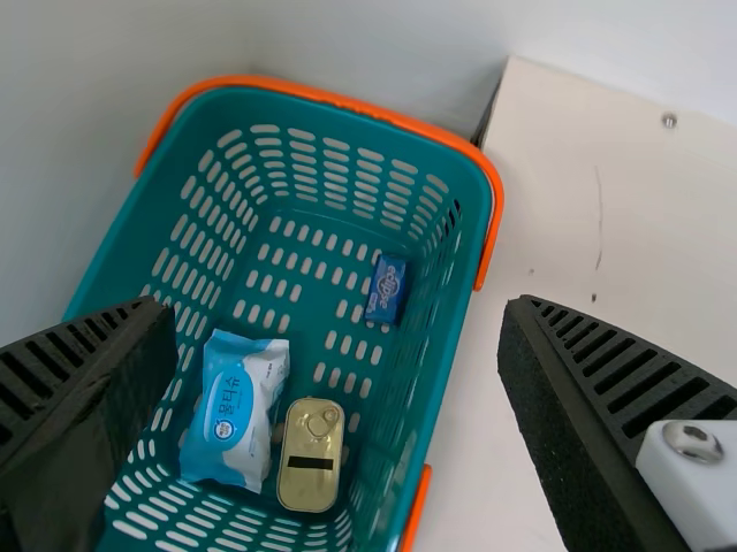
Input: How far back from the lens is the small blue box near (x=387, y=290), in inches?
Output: 19.7 inches
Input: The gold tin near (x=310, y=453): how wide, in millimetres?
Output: 57 millimetres
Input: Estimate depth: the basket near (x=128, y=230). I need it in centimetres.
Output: 32.3 centimetres
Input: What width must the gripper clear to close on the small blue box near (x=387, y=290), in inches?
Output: 1.4 inches
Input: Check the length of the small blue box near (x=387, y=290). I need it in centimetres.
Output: 7.5 centimetres
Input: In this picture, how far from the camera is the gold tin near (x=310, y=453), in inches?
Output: 16.7 inches
